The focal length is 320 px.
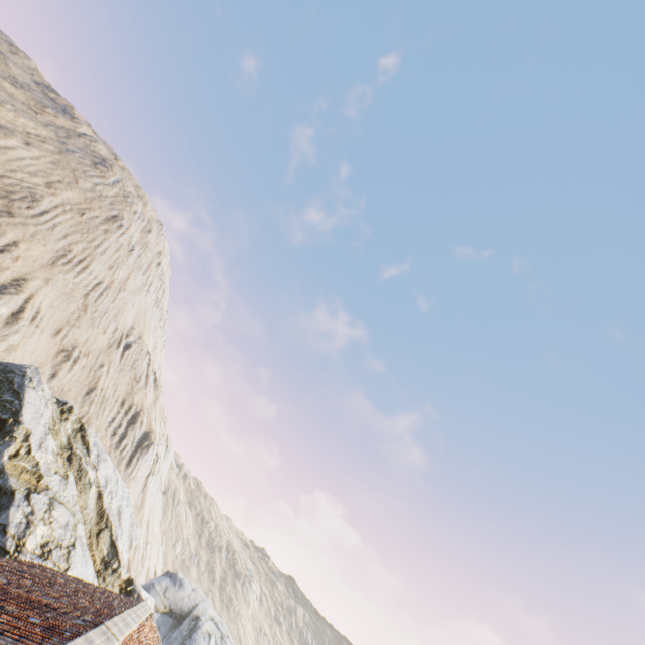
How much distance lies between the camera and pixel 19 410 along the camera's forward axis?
542 inches

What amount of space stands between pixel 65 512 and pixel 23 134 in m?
50.4

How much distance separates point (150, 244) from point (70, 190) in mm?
22266

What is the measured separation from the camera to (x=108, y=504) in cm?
1705

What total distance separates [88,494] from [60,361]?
24976 millimetres

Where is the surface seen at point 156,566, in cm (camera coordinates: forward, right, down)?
(4397, -2260, 3332)

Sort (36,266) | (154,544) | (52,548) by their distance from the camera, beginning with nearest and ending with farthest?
(52,548) → (36,266) → (154,544)

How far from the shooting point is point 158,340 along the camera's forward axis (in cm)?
7144

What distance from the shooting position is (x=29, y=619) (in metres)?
4.84

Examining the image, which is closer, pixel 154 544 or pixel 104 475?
pixel 104 475

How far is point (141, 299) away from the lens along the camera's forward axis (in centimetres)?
6116

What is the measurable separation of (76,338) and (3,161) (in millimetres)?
20660

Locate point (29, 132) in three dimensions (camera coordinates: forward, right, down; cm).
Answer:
(4306, -3909, -2537)

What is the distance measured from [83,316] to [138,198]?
40.0 meters

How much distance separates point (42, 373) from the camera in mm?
31438

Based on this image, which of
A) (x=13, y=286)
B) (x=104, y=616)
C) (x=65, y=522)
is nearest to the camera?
(x=104, y=616)

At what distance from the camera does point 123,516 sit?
59.6 feet

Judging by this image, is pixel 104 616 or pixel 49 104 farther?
pixel 49 104

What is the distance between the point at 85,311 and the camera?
4134cm

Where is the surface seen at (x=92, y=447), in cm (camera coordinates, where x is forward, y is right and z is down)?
(1731, -1236, 674)

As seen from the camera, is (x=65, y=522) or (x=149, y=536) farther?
(x=149, y=536)

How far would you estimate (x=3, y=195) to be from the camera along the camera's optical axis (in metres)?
33.9

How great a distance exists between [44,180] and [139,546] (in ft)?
150
